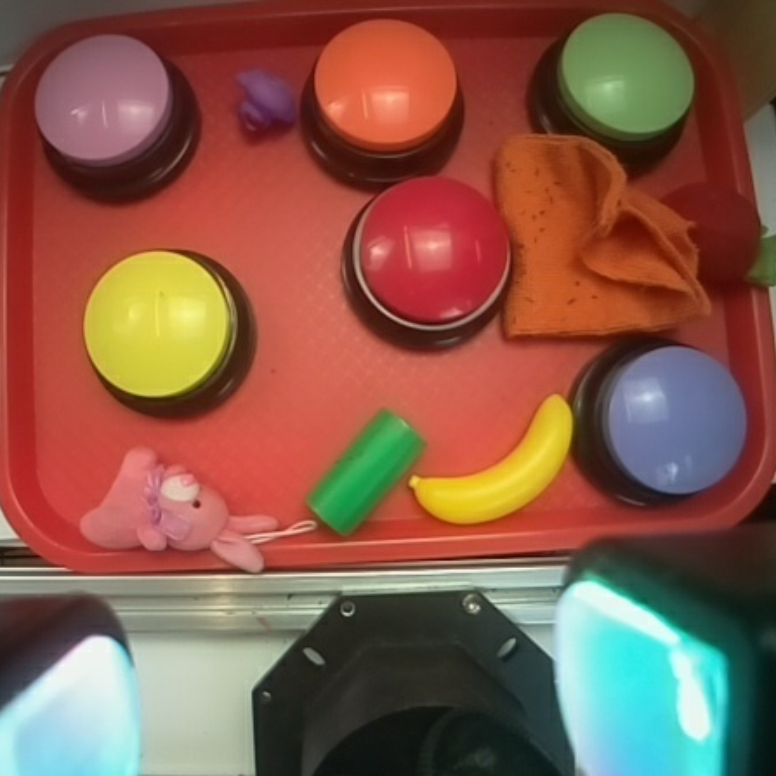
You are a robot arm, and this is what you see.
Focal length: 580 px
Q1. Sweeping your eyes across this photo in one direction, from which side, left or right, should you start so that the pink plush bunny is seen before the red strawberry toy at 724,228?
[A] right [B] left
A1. [B] left

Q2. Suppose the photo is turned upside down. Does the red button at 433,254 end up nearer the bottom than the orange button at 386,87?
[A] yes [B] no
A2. [B] no

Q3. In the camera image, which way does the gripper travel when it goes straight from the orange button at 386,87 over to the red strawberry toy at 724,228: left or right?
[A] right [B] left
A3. [A] right

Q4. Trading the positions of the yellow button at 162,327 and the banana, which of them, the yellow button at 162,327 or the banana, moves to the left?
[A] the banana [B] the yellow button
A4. [A] the banana

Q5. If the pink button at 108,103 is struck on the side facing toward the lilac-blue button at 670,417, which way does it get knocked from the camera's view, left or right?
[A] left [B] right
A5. [A] left

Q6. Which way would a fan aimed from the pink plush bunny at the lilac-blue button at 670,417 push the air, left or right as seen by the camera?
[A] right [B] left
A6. [A] right

